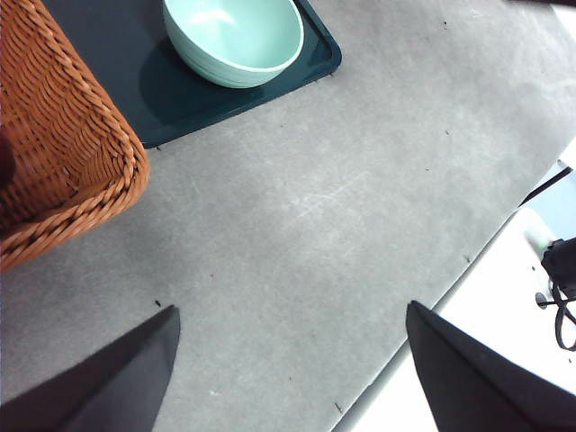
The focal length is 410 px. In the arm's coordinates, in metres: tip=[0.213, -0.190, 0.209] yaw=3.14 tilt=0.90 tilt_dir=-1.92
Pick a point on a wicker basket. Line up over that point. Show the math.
Wicker basket: at (83, 168)
Going straight down, the gripper lands at: (187, 377)
Offset right in the image ≈ -0.087 m
Offset up in the image ≈ 0.122 m
Image right, in the arm's axes = (cos(yaw), sin(yaw)) = (cos(3.14), sin(3.14)) = (-1.000, 0.002)
Image up, in the arm's axes = (-sin(yaw), cos(yaw)) = (-0.002, -1.000)
Move = offset right × image right + offset up × image up = -0.087 × (-1.000, 0.002) + 0.122 × (-0.002, -1.000) = (0.087, -0.122) m
Target = tip + move = (0.213, -0.190) + (0.087, -0.122) = (0.300, -0.312) m
Length of the move = √(0.087² + (-0.122)²) = 0.150 m
Lined up already (within 0.02 m)? 0.150 ≥ 0.02, so no
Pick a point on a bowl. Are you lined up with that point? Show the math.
Bowl: at (238, 42)
Going straight down, the gripper lands at: (187, 377)
Offset right in the image ≈ 0.012 m
Offset up in the image ≈ 0.300 m
Image right, in the arm's axes = (cos(yaw), sin(yaw)) = (cos(3.14), sin(3.14)) = (-1.000, 0.002)
Image up, in the arm's axes = (-sin(yaw), cos(yaw)) = (-0.002, -1.000)
Move = offset right × image right + offset up × image up = 0.012 × (-1.000, 0.002) + 0.300 × (-0.002, -1.000) = (-0.013, -0.300) m
Target = tip + move = (0.213, -0.190) + (-0.013, -0.300) = (0.200, -0.490) m
Length of the move = √((-0.013)² + (-0.300)²) = 0.300 m
Lined up (within 0.02 m)? 0.300 ≥ 0.02, so no
